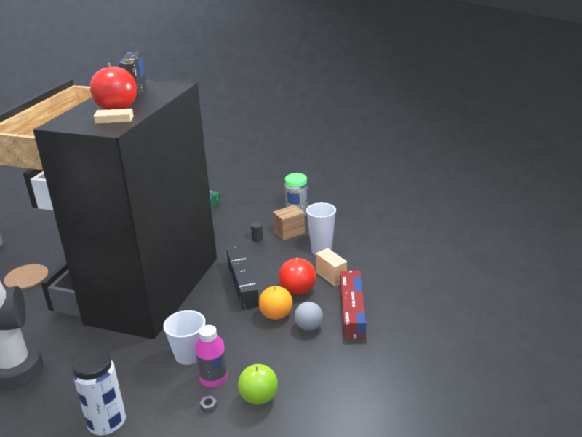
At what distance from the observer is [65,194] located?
113.7cm

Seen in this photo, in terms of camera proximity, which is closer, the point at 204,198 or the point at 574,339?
the point at 574,339

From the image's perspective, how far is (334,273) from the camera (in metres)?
1.372

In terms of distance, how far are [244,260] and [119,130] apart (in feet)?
1.500

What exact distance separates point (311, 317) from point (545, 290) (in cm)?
52.6

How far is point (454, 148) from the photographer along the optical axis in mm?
2021

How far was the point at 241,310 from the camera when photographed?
132.5 cm

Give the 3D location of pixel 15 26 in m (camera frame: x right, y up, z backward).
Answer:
(-1.705, 1.187, -3.853)

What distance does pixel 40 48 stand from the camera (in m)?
3.354

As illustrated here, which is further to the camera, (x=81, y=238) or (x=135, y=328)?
(x=135, y=328)

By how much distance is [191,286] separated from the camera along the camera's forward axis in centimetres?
138.8

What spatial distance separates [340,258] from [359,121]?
3.212 ft

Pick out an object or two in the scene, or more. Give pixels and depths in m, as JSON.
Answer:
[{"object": "block", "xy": [113, 116], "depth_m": 1.097}, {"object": "box", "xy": [242, 278], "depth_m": 1.344}]

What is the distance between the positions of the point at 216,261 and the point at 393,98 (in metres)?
1.267

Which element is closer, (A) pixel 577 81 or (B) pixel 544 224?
(B) pixel 544 224

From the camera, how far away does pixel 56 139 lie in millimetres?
1080

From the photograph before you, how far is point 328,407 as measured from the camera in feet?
3.548

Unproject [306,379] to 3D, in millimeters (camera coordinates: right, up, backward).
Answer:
(29, -295, -1143)
